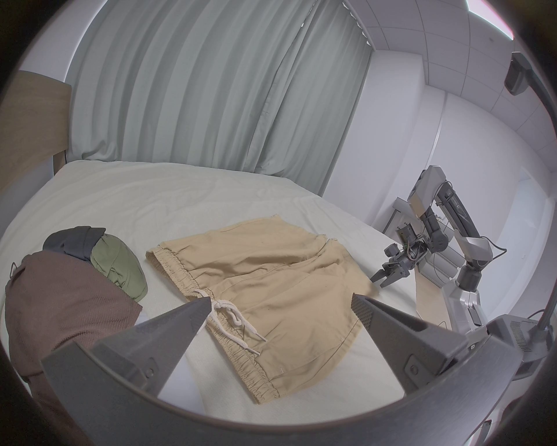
**Report the depth value at the spot at (225, 116). Answer in cm. A rough figure will do. Don't use digits.**
Ninety-five centimetres

**Please verify whether the lens is less than 11 centimetres from the spot at (239, 313). Reply YES or NO.**
NO

**What's the range from the camera to the spot at (397, 197) (cm)? A rough figure will do. Don't use digits.**
One hundred eighty-nine centimetres

**Is the camera closer to the spot at (376, 246) than to the spot at (215, 228)? Reply YES or NO.**
NO

**From the camera, how far is the spot at (311, 195) (cm)? A rough figure will do. Don't use digits.**
One hundred thirty-one centimetres

